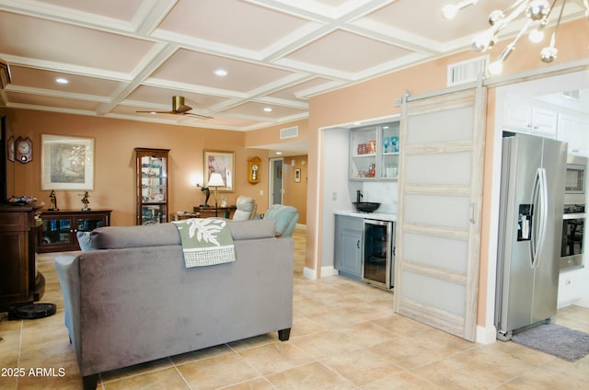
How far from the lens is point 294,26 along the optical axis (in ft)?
10.3

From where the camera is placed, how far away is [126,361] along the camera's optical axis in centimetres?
245

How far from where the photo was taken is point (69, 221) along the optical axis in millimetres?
6637

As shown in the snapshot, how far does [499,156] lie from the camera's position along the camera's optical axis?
3.24 metres

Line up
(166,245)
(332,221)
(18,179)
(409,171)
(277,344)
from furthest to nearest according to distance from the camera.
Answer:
(18,179) → (332,221) → (409,171) → (277,344) → (166,245)

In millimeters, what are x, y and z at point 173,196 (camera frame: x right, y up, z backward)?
(-2494, -28, -7879)

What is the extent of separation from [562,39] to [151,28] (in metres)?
3.12

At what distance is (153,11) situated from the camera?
2.81 m

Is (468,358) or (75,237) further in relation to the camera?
(75,237)

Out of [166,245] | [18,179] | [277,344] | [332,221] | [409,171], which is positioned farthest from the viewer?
[18,179]

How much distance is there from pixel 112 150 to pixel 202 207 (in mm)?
2031

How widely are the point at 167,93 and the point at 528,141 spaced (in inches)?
179

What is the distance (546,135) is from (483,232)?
4.77ft

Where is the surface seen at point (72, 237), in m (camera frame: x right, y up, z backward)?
(-3.88, -0.75, -6.68)

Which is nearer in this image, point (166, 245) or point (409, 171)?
point (166, 245)

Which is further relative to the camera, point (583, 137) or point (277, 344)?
point (583, 137)

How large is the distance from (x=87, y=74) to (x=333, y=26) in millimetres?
3098

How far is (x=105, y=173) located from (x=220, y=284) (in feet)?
18.0

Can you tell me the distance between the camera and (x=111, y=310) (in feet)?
7.78

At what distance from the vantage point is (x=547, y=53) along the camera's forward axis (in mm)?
1666

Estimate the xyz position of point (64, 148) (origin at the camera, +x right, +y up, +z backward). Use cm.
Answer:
(-413, 84, -688)

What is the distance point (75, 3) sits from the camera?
2826 millimetres

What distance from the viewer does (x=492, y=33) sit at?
146 cm
